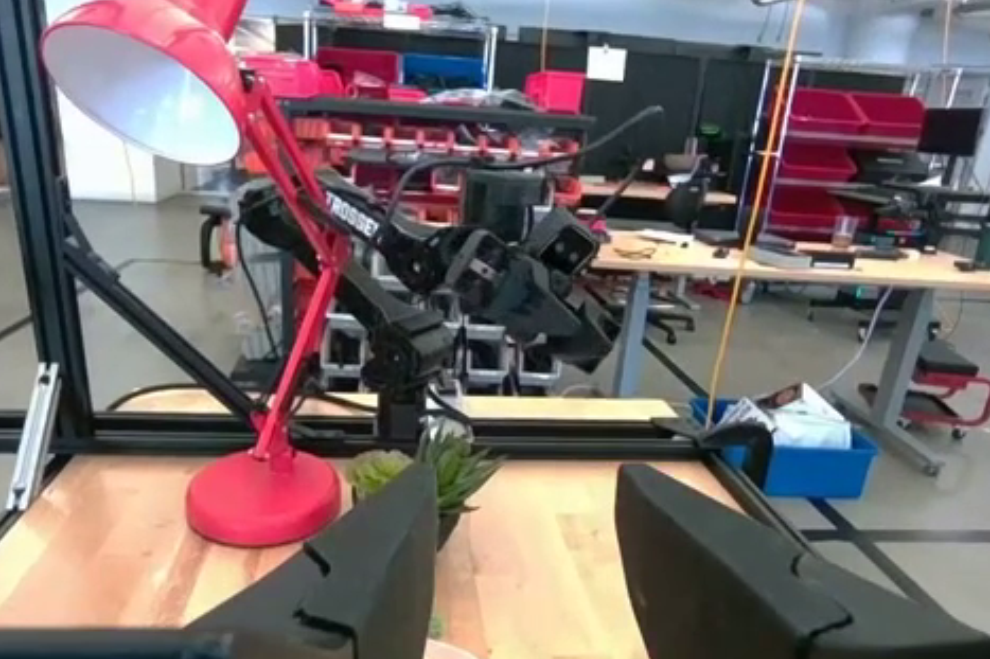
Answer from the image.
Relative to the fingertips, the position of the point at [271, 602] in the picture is lower.
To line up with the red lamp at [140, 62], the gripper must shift left.
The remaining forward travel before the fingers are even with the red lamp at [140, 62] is 35 centimetres.
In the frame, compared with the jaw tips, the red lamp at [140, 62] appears higher.
